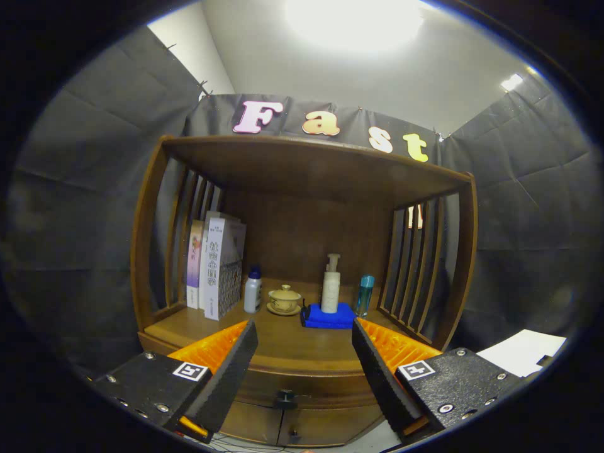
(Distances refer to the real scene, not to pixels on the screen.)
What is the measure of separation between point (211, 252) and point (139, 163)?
776 mm

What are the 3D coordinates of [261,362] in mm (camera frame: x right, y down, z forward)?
(-65, 243, 250)

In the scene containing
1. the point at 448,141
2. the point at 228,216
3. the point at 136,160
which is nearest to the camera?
the point at 228,216

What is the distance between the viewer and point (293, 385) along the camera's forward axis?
8.65 inches

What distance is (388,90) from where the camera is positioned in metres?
1.792

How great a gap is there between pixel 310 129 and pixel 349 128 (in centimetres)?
26.6

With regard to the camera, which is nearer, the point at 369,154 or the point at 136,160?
the point at 369,154

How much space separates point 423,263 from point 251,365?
1.329 ft

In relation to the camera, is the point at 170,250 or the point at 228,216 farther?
the point at 228,216

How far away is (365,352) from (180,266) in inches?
16.43

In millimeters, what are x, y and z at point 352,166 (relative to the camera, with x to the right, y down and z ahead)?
(81, -113, 317)

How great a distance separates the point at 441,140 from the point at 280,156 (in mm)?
1715

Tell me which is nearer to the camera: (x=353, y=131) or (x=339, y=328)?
(x=339, y=328)

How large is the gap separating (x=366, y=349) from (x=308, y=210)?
524 mm

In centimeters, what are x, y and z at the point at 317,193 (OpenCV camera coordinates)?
(4.1, -10.0, 53.8)

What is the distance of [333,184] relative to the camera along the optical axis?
438 mm

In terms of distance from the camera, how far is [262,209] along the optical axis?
1.959ft

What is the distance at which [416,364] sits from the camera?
0.060 metres

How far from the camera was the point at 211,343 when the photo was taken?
97 mm

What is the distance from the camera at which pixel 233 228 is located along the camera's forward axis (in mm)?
437

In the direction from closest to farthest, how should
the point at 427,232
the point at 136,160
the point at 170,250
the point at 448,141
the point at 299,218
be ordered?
the point at 170,250 < the point at 427,232 < the point at 299,218 < the point at 136,160 < the point at 448,141

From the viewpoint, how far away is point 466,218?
0.273 m

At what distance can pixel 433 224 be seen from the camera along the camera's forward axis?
401 mm
